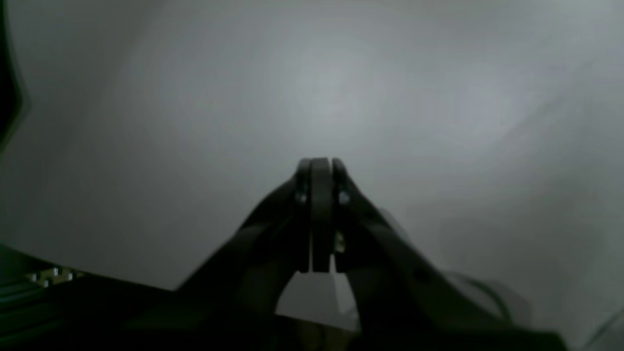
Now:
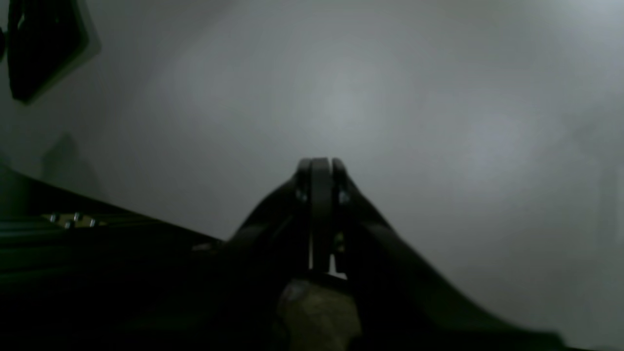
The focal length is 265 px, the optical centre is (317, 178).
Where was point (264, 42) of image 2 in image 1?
[185, 74]
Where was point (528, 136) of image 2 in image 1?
[468, 138]
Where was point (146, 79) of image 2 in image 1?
[81, 131]
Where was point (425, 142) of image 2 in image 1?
[360, 159]
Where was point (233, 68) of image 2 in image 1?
[159, 107]
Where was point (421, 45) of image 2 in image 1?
[342, 51]
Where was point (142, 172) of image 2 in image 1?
[92, 228]
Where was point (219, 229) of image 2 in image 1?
[172, 278]
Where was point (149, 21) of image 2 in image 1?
[76, 69]
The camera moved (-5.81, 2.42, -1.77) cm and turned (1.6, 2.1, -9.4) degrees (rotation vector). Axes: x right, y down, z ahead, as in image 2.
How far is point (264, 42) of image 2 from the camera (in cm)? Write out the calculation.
In image 1: (185, 74)
Lens distortion: small
Without the rotation = (185, 74) rotated by (-1.6, -2.1, 9.4) degrees = (193, 60)
Disparity in x = 193 - 264 = -71 px
Pixels from centre = 193 - 317 = -124 px
Depth = (focal length * move right - pixels from centre * move ahead) / disparity = (265 * (-5.81) - (-124) * (-1.77)) / (-71) = (-1539.65 - 219.48) / (-71) = -1759.13 / (-71) = 24.8 cm
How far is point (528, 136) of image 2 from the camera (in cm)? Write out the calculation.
In image 1: (468, 138)
Lens distortion: small
Without the rotation = (468, 138) rotated by (-1.6, -2.1, 9.4) degrees = (459, 170)
Disparity in x = 459 - 528 = -69 px
Pixels from centre = 459 - 317 = 142 px
Depth = (focal length * move right - pixels from centre * move ahead) / disparity = (265 * (-5.81) - 142 * (-1.77)) / (-69) = (-1539.65 - (-251.34)) / (-69) = -1288.31 / (-69) = 18.7 cm
